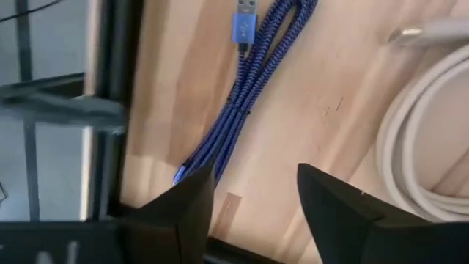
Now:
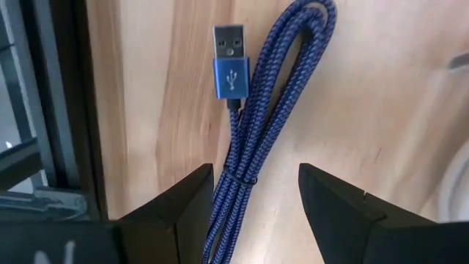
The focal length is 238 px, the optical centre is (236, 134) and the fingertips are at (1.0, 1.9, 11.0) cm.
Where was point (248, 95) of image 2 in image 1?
[254, 42]
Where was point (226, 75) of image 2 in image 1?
[241, 25]
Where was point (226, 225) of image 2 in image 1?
[221, 147]
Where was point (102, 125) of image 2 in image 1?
[142, 52]
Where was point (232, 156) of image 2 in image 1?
[236, 89]
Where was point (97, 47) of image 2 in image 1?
out of view
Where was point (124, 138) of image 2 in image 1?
[155, 70]
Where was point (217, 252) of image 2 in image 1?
[211, 170]
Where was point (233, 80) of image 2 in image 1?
[245, 29]
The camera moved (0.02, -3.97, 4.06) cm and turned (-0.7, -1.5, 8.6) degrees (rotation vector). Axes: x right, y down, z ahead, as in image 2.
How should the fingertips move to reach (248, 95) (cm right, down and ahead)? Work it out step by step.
In image 1: (254, 42)
Lens distortion: small
Without the rotation = (254, 42) rotated by (0.7, 1.5, -8.6) degrees = (246, 36)
Shift in y = 36 - 95 = -59 px
Pixels from centre = 36 - 134 = -98 px
Depth = (focal length * move down - pixels from centre * move ahead) / shift = (238 * (-3.97) - (-98) * 4.06) / (-59) = (-944.86 - (-397.88)) / (-59) = -546.98 / (-59) = 9.3 cm
Right of the camera = (x - centre x) * depth / focal length = (248 - 236) * 9.3 / 238 = 0.5 cm
Down from the camera = (y - centre y) * depth / focal length = (95 - 134) * 9.3 / 238 = -1.5 cm
Offset = (right, down, depth) - fingertips = (0.5, -1.5, 9.3) - (1.0, 1.9, 11.0) = (-0.5, -3.4, -1.7) cm
Between the fingers? no
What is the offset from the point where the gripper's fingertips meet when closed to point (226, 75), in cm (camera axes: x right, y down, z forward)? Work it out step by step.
In image 1: (241, 25)
Lens distortion: small
Without the rotation = (241, 25) rotated by (0.7, 1.5, -8.6) degrees = (231, 21)
Shift in y = 21 - 75 = -54 px
Pixels from centre = 21 - 134 = -113 px
Depth = (focal length * move down - pixels from centre * move ahead) / shift = (238 * (-3.97) - (-113) * 4.06) / (-54) = (-944.86 - (-458.78)) / (-54) = -486.08 / (-54) = 9.0 cm
Right of the camera = (x - centre x) * depth / focal length = (226 - 236) * 9.0 / 238 = -0.4 cm
Down from the camera = (y - centre y) * depth / focal length = (75 - 134) * 9.0 / 238 = -2.2 cm
Offset = (right, down, depth) - fingertips = (-0.4, -2.2, 9.0) - (1.0, 1.9, 11.0) = (-1.4, -4.1, -2.0) cm
Between the fingers? no
